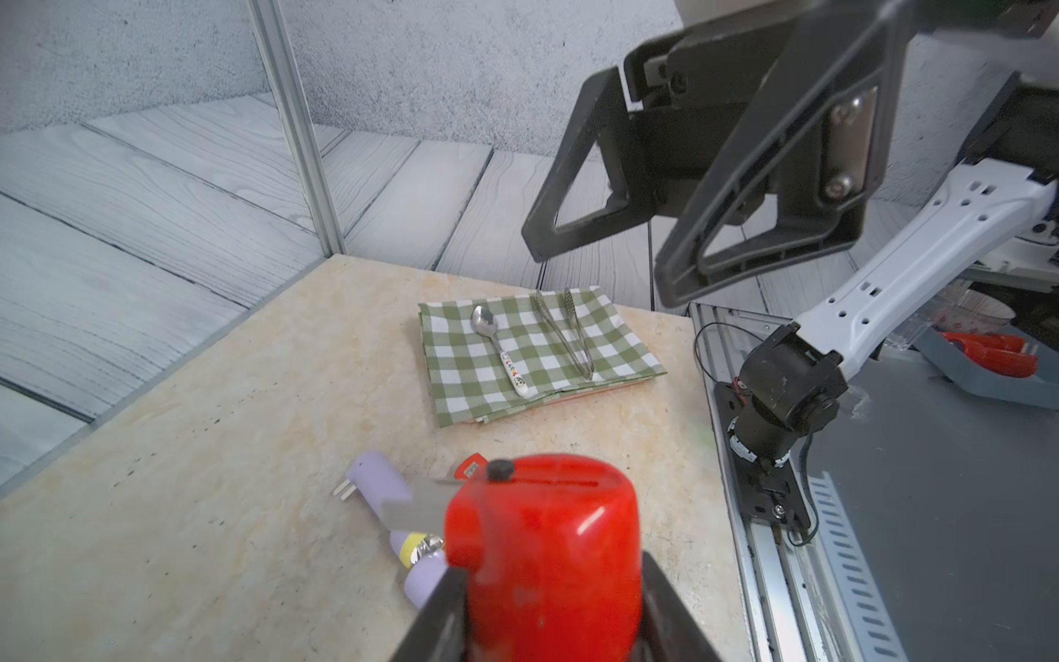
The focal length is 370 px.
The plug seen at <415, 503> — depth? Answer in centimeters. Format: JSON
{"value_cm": 33.1}
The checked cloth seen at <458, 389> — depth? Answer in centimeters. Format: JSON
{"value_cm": 46.1}
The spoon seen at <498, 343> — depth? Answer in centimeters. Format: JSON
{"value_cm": 52.5}
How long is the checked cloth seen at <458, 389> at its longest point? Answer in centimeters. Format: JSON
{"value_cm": 31.1}
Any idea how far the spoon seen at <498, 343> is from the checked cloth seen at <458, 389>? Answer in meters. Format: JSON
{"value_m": 0.094}
